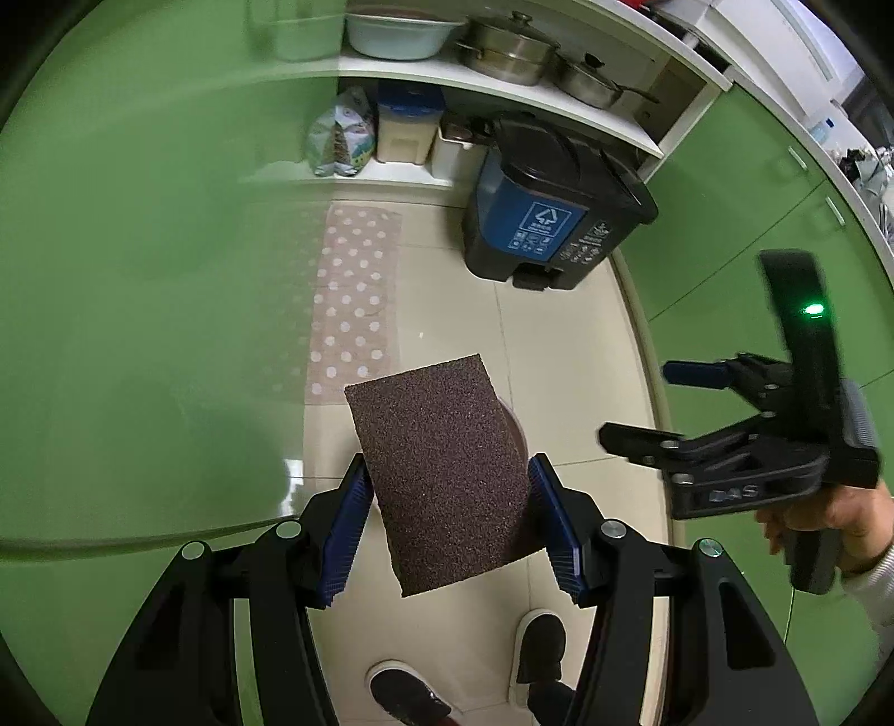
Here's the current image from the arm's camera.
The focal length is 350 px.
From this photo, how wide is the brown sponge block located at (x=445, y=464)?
4.7 cm
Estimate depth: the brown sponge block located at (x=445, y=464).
10.4 cm
